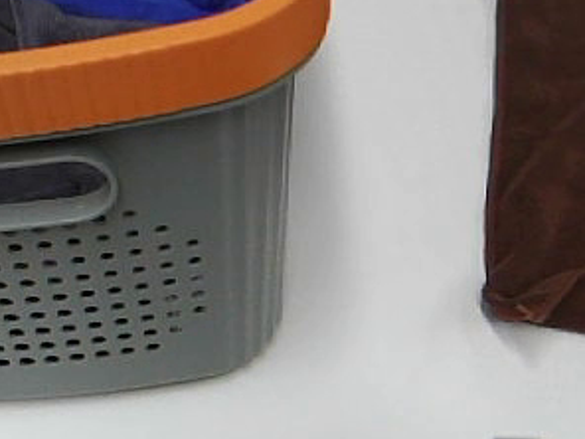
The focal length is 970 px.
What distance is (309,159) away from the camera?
1.702 ft

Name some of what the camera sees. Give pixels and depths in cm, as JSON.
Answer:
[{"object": "grey basket", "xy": [24, 206], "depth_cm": 31.7}]

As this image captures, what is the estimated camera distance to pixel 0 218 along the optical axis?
1.028 feet

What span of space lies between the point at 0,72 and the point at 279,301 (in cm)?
19.0

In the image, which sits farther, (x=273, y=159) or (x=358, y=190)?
(x=358, y=190)

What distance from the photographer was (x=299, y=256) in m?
0.473

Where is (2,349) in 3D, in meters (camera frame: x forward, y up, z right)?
(0.379, -0.052, -0.116)

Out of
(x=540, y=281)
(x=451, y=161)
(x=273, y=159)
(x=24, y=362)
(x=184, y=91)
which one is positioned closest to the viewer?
(x=184, y=91)

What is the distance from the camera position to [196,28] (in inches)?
10.88

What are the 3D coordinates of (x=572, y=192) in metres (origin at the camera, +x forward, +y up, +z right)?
(0.497, 0.012, 0.134)

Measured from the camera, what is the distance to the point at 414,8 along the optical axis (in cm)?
60.4

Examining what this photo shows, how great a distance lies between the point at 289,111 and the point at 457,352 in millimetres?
157

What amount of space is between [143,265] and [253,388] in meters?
0.098

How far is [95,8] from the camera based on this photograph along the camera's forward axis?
0.509 meters

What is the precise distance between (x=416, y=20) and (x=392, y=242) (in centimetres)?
17.6

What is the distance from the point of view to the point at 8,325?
0.364 meters

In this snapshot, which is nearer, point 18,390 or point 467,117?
point 18,390

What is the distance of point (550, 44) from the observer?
0.576 m
